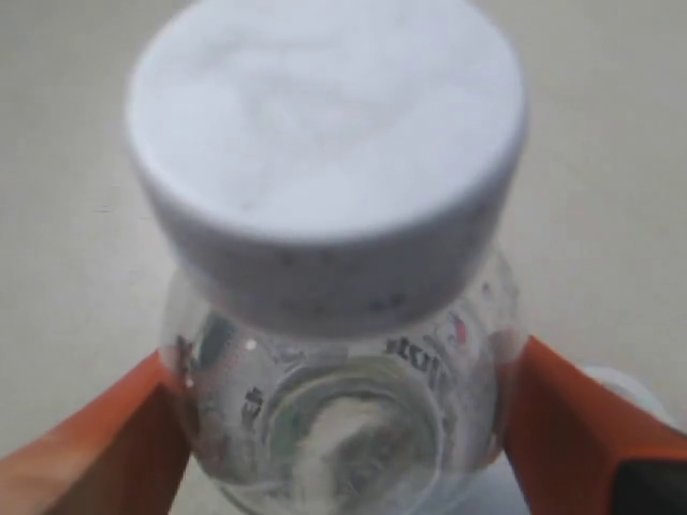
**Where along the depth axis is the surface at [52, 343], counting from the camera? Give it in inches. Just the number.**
12.2

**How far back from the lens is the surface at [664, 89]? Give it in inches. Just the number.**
11.4

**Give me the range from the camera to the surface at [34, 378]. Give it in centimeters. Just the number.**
30.4

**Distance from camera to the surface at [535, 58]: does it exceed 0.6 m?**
no

